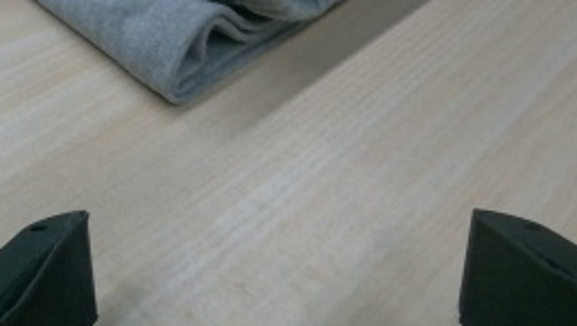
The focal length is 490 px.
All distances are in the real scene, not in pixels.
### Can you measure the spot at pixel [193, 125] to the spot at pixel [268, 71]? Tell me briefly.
About 1.3 in.

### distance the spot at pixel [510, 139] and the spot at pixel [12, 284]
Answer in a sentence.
My estimate is 5.5 in.

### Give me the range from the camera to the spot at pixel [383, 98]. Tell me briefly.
6.2 in or so.

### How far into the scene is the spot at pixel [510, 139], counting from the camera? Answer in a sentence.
The spot at pixel [510, 139] sits about 6.1 in away.

